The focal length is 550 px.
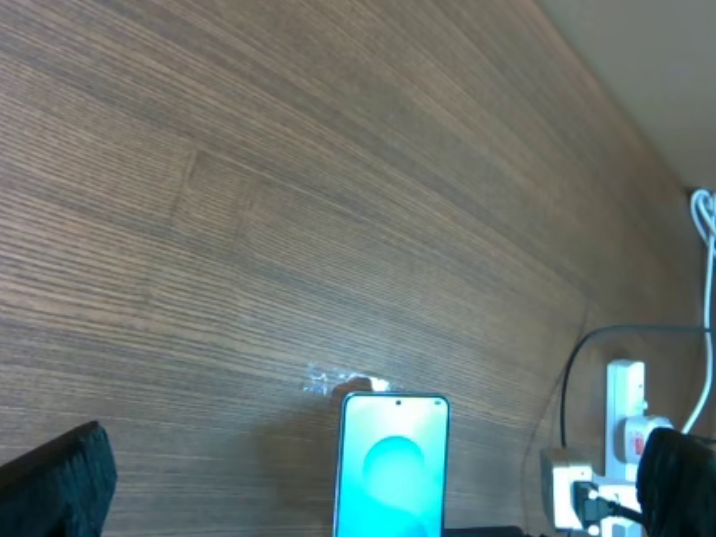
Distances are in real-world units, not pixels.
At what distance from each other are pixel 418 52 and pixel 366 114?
77 millimetres

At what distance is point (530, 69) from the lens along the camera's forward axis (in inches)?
19.56

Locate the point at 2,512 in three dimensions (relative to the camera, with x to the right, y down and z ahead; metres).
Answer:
(-0.045, 0.031, 0.070)

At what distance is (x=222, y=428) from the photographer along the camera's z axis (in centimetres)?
28.8

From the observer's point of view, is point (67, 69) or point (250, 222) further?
point (250, 222)

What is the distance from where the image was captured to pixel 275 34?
1.027ft

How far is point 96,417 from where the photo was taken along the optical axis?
24.9 centimetres

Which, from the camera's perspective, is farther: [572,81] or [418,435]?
[572,81]

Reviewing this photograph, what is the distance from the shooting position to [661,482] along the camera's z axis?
87 mm

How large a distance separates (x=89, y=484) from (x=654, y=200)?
29.83 inches

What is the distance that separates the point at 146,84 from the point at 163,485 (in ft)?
0.636

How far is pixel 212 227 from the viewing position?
286 mm

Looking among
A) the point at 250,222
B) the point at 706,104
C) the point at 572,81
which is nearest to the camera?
the point at 250,222

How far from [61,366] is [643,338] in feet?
2.122

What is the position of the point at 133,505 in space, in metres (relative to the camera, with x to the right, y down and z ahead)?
(-0.105, 0.111, 0.259)

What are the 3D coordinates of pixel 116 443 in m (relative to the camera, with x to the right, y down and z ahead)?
(-0.110, 0.080, 0.254)

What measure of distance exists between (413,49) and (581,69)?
0.269 metres

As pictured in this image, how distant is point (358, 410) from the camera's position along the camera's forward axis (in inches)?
13.22

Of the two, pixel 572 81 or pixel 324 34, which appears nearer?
pixel 324 34

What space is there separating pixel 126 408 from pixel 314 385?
0.354ft

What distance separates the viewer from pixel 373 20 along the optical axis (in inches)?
14.31

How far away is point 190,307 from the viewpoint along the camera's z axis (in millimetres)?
278

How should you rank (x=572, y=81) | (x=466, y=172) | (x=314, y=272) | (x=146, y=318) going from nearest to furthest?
(x=146, y=318) → (x=314, y=272) → (x=466, y=172) → (x=572, y=81)
